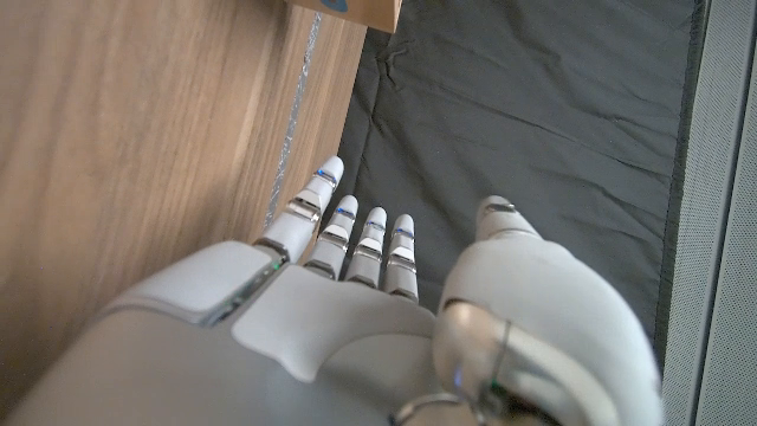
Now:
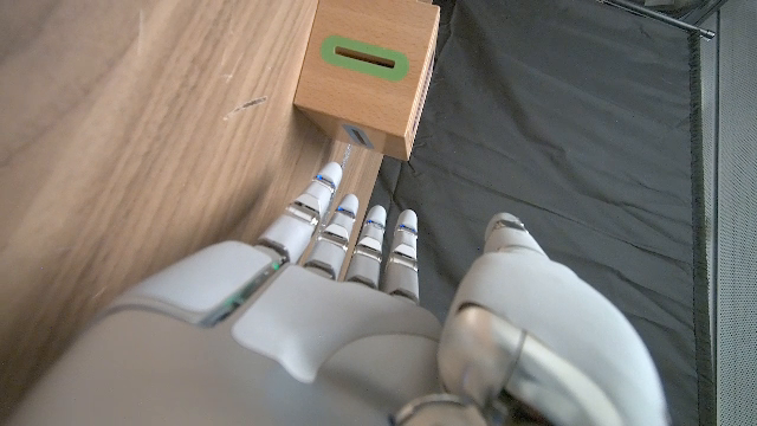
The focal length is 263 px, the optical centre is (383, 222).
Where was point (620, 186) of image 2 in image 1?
[613, 98]
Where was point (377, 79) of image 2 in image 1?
out of view
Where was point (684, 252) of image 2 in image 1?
[665, 165]
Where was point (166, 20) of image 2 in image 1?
out of view
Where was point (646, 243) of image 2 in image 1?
[631, 158]
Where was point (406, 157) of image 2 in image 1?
[393, 25]
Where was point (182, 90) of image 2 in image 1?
out of view
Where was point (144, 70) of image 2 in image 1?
out of view
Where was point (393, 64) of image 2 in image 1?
out of view
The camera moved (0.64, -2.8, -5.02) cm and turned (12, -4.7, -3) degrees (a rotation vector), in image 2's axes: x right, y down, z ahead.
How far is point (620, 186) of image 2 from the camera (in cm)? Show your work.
Same point in image 1: (613, 98)
Lens distortion: small, but non-square pixels can throw off triangulation
Estimated depth ≈ 68.1 cm
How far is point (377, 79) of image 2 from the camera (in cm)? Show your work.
Same point in image 1: out of view, so can't triangulate
Estimated depth ≈ 19.2 cm
